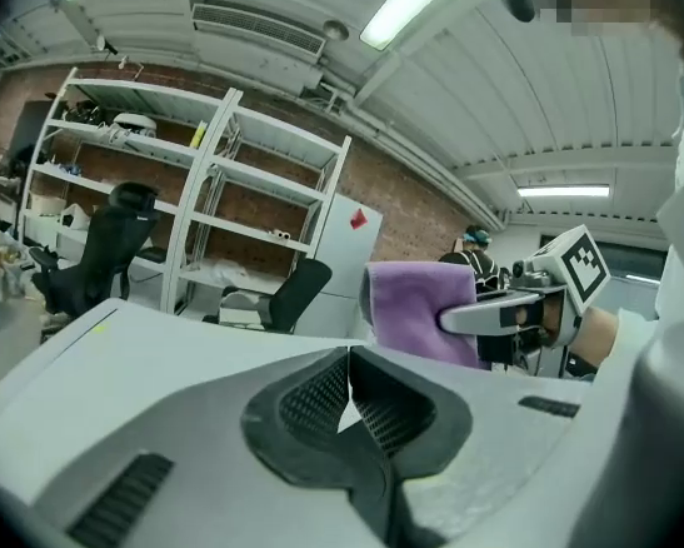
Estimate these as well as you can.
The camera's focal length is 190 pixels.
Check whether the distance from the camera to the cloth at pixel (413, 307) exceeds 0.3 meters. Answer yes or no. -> no
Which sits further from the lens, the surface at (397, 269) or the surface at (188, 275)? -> Out of the surface at (188, 275) and the surface at (397, 269), the one further from the camera is the surface at (188, 275).
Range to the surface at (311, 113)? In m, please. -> The distance between the lens and the surface at (311, 113) is 1.74 meters.
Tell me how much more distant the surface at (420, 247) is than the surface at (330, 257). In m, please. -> The surface at (420, 247) is farther from the camera than the surface at (330, 257) by 1.20 meters.
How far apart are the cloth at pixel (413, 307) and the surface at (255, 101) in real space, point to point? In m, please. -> In the real scene, the cloth at pixel (413, 307) and the surface at (255, 101) are separated by 2.50 meters, point to point.
